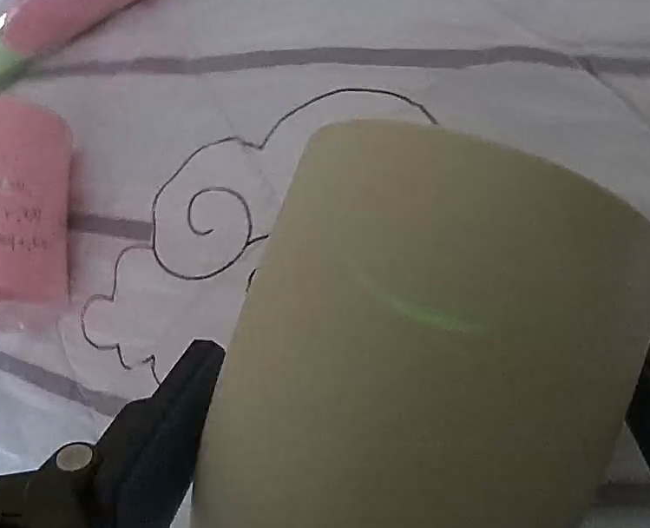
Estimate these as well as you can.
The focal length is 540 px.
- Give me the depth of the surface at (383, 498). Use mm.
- roughly 69 mm
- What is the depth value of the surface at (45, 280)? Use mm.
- roughly 157 mm
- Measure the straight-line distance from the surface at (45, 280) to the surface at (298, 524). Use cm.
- roughly 12.4 cm
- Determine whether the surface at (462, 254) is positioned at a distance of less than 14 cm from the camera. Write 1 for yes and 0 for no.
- 1
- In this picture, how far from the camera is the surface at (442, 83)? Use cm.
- roughly 15.4 cm
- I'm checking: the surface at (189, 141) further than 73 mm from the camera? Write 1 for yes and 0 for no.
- 1
